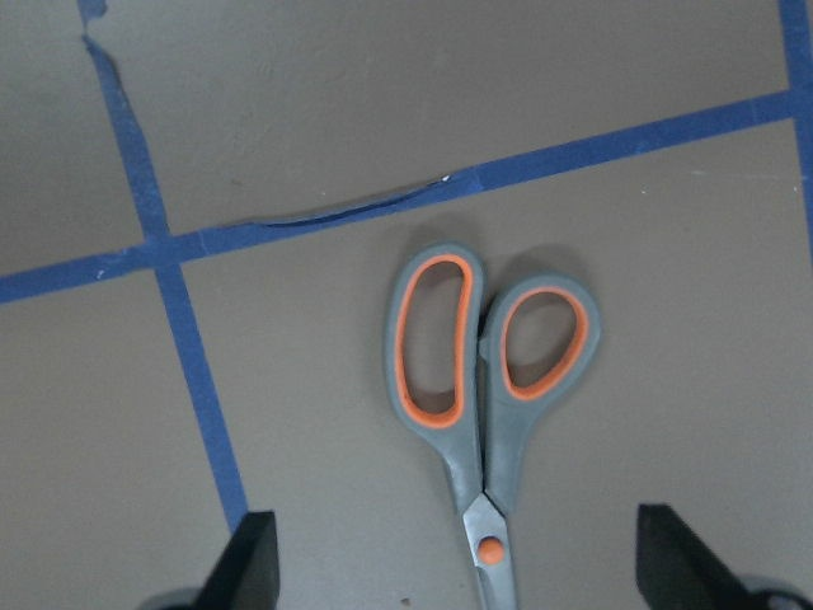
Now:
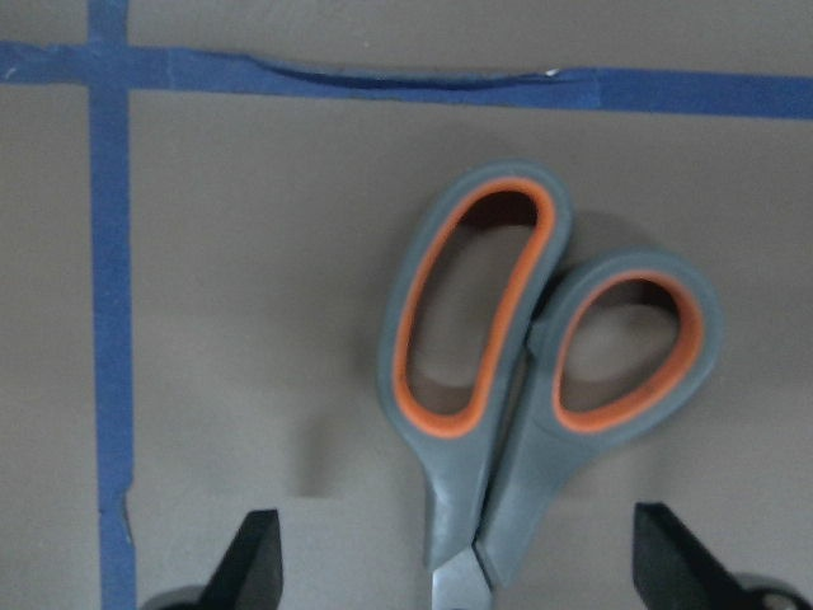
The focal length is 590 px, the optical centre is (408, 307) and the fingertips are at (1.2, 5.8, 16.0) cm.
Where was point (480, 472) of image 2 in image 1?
[474, 442]
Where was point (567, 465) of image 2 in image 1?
[528, 423]
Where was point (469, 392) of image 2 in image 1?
[452, 393]
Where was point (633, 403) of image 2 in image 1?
[558, 372]
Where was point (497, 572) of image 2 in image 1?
[504, 504]
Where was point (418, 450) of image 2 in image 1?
[430, 440]
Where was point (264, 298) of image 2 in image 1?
[304, 370]
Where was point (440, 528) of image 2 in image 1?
[458, 486]
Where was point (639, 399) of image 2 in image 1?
[561, 368]
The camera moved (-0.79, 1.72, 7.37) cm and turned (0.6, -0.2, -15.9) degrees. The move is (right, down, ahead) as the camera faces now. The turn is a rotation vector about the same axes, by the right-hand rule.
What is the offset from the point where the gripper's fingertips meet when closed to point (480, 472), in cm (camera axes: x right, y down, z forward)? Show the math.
In image 1: (474, 442)
Lens distortion: small
Corrected for the turn = (474, 442) rotated by (-0.6, 0.2, 15.9) degrees = (436, 462)
Disparity in x = 436 - 480 = -44 px
Pixels from centre = 436 - 408 = 28 px
Depth = (focal length × move right - pixels from centre × move ahead) / disparity = (590 × (-0.79) - 28 × 7.37) / (-44) = (-466.1 - 206.36) / (-44) = -672.46 / (-44) = 15.3 cm
Right of the camera = (x - centre x) × depth / focal length = (480 - 408) × 15.3 / 590 = 1.9 cm
Down from the camera = (y - centre y) × depth / focal length = (472 - 307) × 15.3 / 590 = 4.3 cm
Offset = (right, down, depth) - fingertips = (1.9, 4.3, 15.3) - (1.2, 5.8, 16.0) = (0.7, -1.5, -0.7) cm
Would the fingertips close on that exact spot? maybe
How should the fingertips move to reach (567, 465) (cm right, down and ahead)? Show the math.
In image 1: (528, 423)
Lens distortion: small
Corrected for the turn = (528, 423) rotated by (-0.6, 0.2, 15.9) degrees = (493, 458)
Disparity in x = 493 - 567 = -74 px
Pixels from centre = 493 - 408 = 85 px
Depth = (focal length × move right - pixels from centre × move ahead) / disparity = (590 × (-0.79) - 85 × 7.37) / (-74) = (-466.1 - 626.45) / (-74) = -1092.55 / (-74) = 14.8 cm
Right of the camera = (x - centre x) × depth / focal length = (567 - 408) × 14.8 / 590 = 4.0 cm
Down from the camera = (y - centre y) × depth / focal length = (465 - 307) × 14.8 / 590 = 4.0 cm
Offset = (right, down, depth) - fingertips = (4.0, 4.0, 14.8) - (1.2, 5.8, 16.0) = (2.8, -1.8, -1.2) cm
Would the fingertips close on that exact spot? no
